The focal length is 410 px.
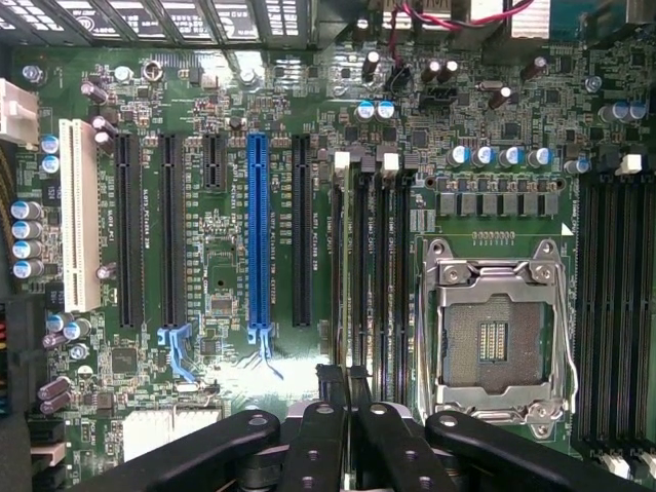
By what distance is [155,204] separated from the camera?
0.19 metres

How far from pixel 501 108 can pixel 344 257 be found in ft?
0.35

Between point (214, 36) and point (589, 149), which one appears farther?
point (589, 149)

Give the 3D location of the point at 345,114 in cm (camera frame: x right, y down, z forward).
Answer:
(0.9, -6.4, 19.7)

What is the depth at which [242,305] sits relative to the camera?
19.8cm

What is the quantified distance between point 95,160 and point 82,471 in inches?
6.04

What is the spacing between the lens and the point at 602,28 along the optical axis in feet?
0.64

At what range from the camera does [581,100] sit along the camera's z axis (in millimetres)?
203

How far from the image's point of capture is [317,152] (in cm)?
19.7

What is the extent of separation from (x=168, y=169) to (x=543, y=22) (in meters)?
0.18

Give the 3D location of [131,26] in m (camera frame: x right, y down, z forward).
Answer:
(-0.086, -0.096, 0.175)

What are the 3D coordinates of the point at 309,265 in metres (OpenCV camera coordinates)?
(-0.009, 0.010, 0.197)

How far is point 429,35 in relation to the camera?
0.621ft

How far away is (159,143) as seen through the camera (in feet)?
0.63

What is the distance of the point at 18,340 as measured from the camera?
0.17m

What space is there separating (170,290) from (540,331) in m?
0.18

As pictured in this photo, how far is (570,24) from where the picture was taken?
0.638 ft

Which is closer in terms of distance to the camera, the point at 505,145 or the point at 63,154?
the point at 63,154

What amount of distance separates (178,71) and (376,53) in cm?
9.4

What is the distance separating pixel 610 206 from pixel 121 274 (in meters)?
0.24

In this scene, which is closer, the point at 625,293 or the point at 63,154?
the point at 63,154
